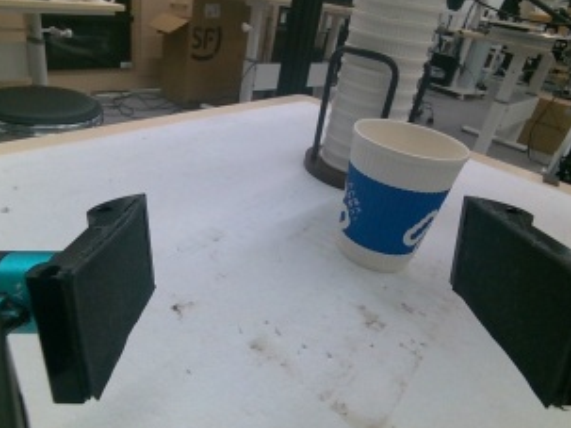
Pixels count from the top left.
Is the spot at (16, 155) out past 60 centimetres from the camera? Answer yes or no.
No.
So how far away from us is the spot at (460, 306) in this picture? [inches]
11.0 inches.
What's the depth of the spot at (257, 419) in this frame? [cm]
18.1 centimetres.
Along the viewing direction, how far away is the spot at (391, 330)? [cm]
24.7 centimetres.
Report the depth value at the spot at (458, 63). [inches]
176.3 inches.
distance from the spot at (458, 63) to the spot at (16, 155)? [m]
4.890 metres.
